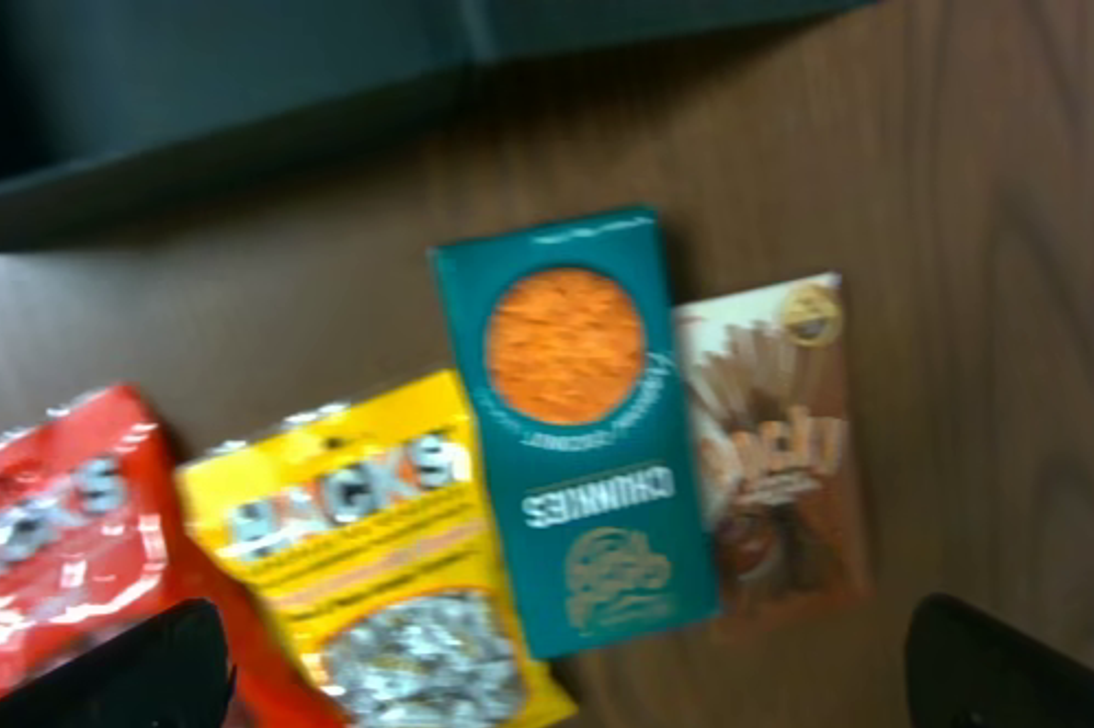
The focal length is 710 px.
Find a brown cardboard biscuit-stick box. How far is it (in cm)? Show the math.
Position in the image: (781, 448)
Opposite edges: (757, 290), (801, 612)
Span in pixels = sqrt((801 - 757)**2 + (612 - 290)**2) = 325 px
Actual span ~ 14.5 cm
Distance from the camera = focal length * actual span / span in pixels = 710 * 14.5 / 325 = 31.7 cm
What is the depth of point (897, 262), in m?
0.316
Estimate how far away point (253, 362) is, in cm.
27.7
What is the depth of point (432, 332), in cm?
28.7
